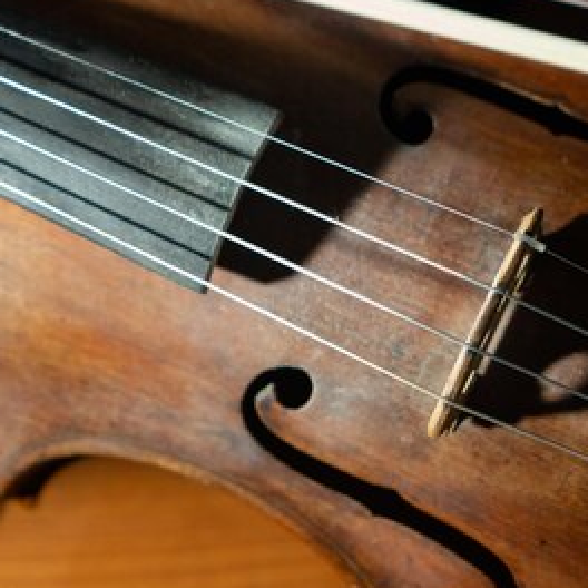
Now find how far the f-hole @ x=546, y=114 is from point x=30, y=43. Roughly 91 mm
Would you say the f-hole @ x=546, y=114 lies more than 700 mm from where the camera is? No
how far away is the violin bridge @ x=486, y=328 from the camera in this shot Roughly 302 mm
